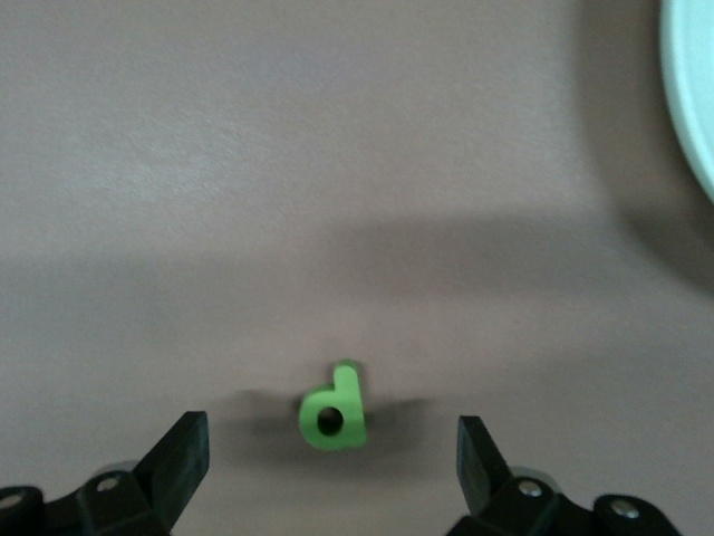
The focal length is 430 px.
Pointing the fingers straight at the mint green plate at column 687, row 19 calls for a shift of 10.7 centimeters right and 14.0 centimeters up.
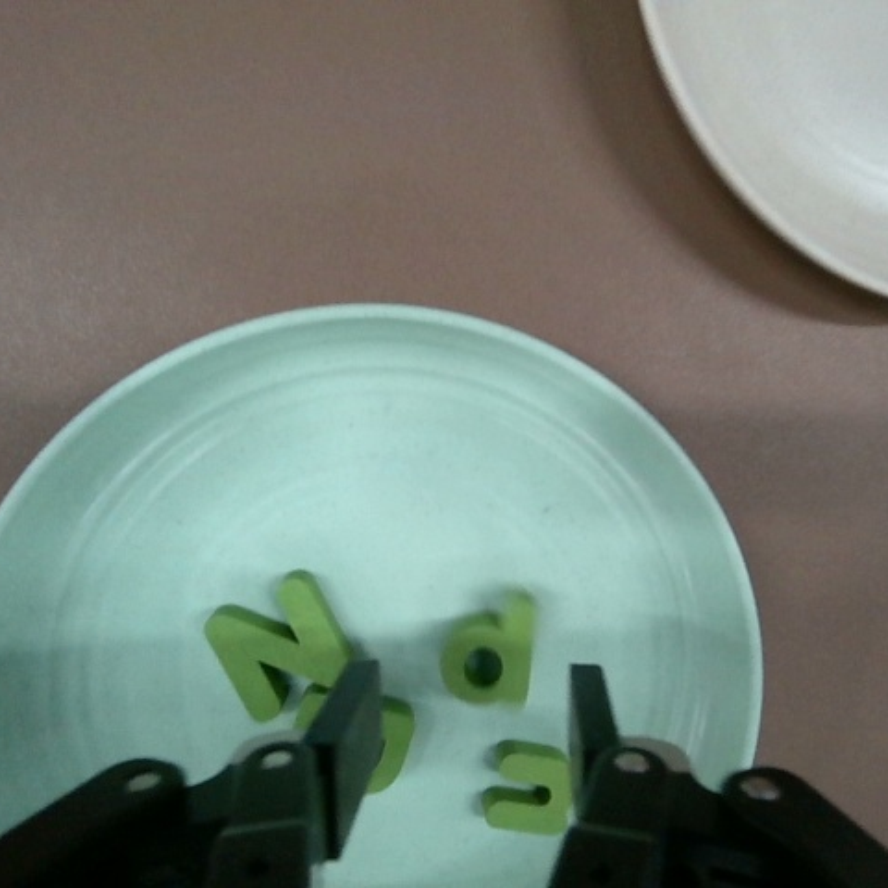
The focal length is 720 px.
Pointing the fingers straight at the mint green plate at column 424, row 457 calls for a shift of 1.5 centimeters left and 5.8 centimeters up.
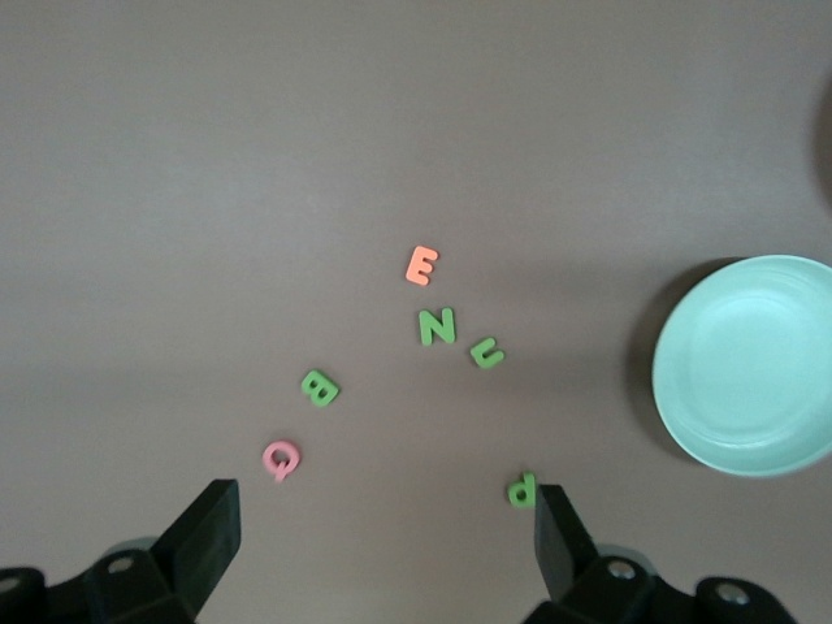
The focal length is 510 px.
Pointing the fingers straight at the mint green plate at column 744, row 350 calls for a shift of 30.7 centimeters right and 0.7 centimeters up.
